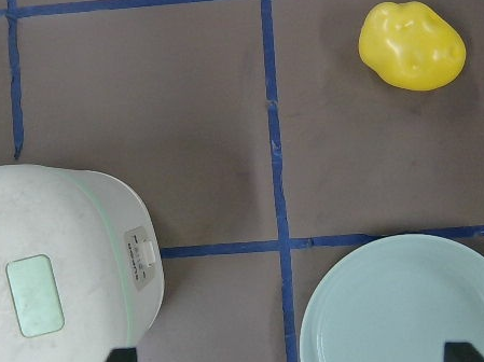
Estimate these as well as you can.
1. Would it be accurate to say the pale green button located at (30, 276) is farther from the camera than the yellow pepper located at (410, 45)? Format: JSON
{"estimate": "no"}
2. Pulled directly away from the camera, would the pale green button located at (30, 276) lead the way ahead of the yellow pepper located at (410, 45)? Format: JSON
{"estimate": "no"}
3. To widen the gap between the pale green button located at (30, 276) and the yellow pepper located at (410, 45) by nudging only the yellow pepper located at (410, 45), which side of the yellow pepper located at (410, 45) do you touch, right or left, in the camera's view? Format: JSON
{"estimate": "left"}
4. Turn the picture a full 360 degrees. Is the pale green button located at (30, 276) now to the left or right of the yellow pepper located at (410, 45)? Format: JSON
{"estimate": "left"}
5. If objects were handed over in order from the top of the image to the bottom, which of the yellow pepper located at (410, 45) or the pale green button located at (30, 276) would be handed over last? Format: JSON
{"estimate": "the pale green button"}
